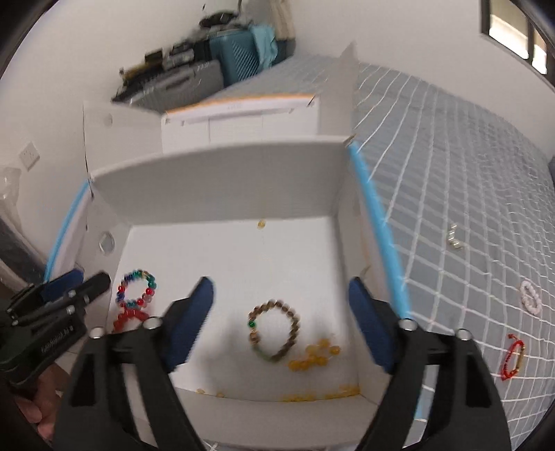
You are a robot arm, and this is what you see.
Prompt: the depth at the surface at x=381, y=317? No need to be exact.
Response: About 8cm

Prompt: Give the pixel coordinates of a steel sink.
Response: This image doesn't seem to have a steel sink in it.

Prompt: Find the depth of the surface at x=109, y=206. No need to be exact.
Response: About 24cm

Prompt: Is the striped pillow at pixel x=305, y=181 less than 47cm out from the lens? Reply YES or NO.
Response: No striped pillow in view, so I can't say.

